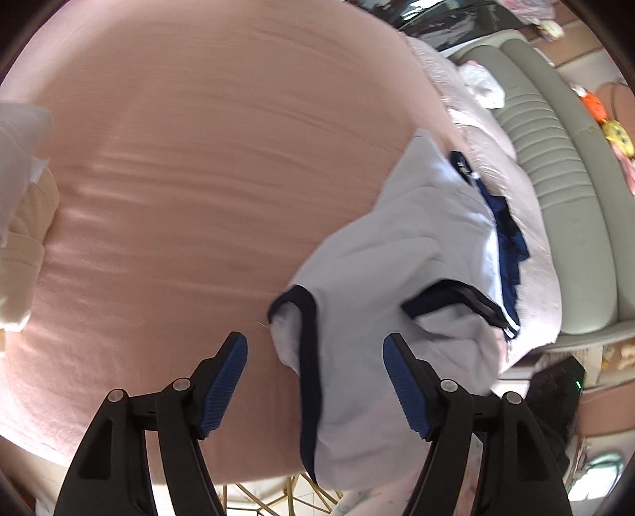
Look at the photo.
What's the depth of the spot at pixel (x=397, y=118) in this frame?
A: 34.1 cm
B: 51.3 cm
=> A
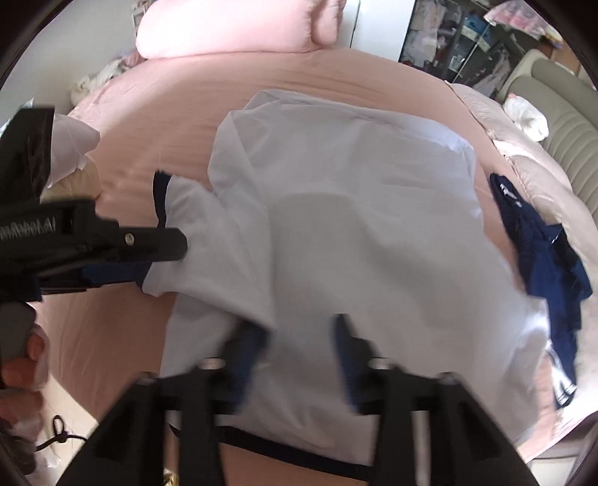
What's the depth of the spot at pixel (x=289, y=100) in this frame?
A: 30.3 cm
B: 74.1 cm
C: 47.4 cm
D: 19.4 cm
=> A
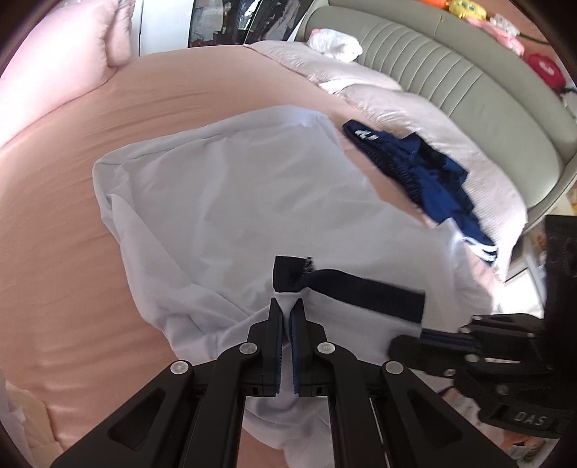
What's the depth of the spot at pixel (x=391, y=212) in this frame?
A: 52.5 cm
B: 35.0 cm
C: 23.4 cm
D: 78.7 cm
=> C
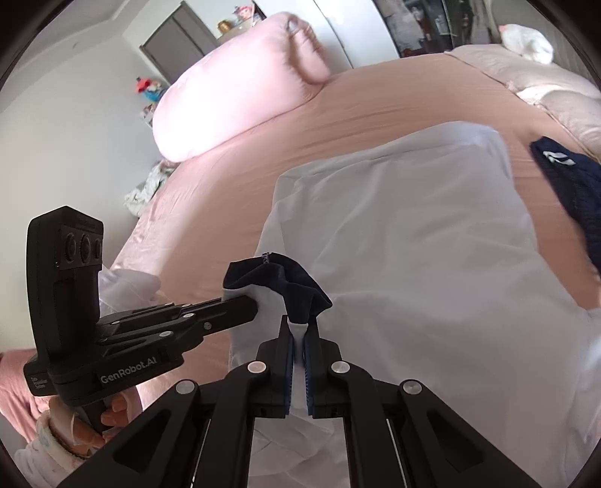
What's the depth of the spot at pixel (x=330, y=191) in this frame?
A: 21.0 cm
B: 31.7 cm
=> B
